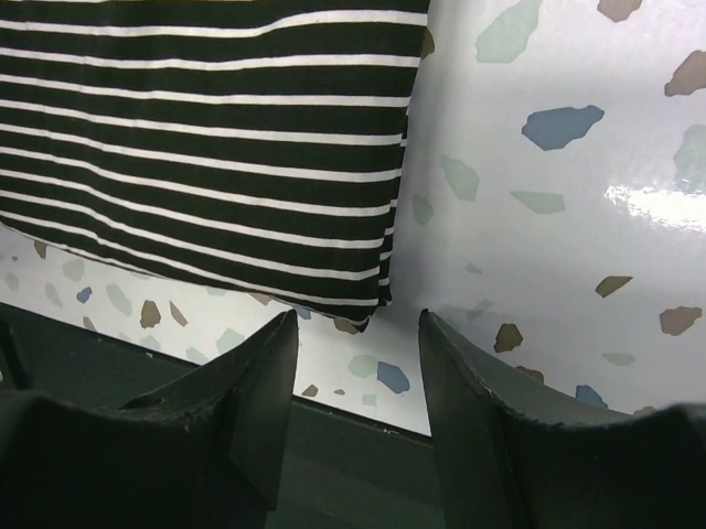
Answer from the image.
The actual distance between pixel (511, 225) and pixel (107, 183) is close to 0.149m.
Pixel (158, 95) lies at roughly 0.145m from the camera.
In camera coordinates, pixel (169, 112) has a depth of 0.144m.
From the lens, pixel (511, 225) is about 0.133m away.
Of the pair pixel (107, 183) and pixel (429, 83), the one farther out is pixel (107, 183).
